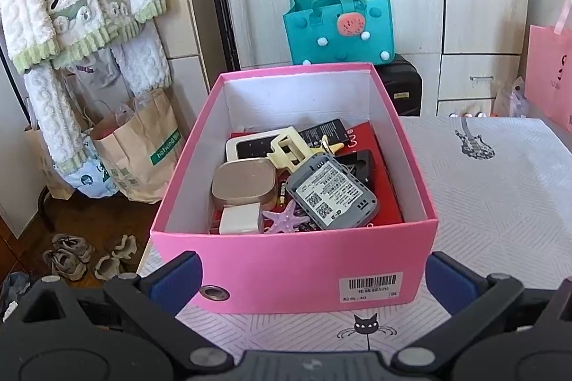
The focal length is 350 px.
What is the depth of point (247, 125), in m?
0.506
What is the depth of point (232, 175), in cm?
40.8
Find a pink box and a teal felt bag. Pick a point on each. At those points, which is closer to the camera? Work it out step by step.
Pink box: at (303, 272), depth ≈ 25.5 cm
Teal felt bag: at (340, 23), depth ≈ 88.9 cm
Comparison: 25.5 < 88.9
Closer: pink box
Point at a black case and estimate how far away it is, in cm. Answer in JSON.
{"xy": [403, 84], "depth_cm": 100.1}
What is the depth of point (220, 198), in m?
0.377
